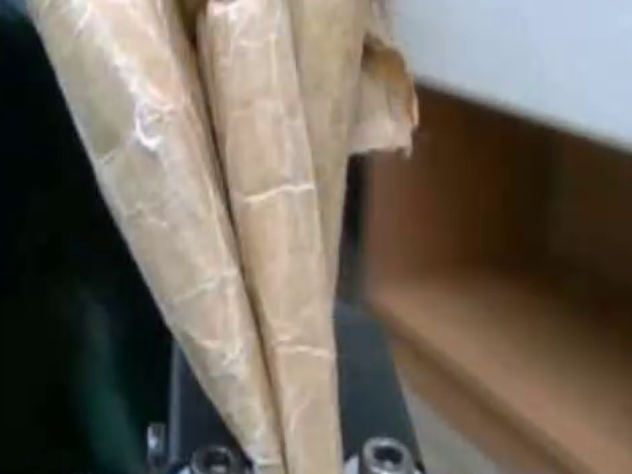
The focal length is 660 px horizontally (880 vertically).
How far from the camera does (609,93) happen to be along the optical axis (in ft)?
1.82

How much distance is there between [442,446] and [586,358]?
16.6cm

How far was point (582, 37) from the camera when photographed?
567 millimetres

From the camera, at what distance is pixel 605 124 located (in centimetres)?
56.3

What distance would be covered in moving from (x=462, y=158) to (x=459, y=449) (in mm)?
275

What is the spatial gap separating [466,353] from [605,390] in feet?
0.44

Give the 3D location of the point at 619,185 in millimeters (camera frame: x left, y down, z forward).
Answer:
(-366, -44, 897)

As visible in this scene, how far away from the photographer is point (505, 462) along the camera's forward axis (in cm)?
70.1

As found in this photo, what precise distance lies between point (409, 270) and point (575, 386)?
22.4 centimetres

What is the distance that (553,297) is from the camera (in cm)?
86.0

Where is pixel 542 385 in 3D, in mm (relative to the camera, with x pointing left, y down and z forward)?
(-224, 115, 711)

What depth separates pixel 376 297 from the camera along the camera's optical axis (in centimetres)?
83.6

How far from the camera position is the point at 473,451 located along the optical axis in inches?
28.96

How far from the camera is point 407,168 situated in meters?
0.81

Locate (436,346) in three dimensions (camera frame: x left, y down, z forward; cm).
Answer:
(-13.0, 9.3, 76.6)

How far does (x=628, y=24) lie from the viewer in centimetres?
53.6
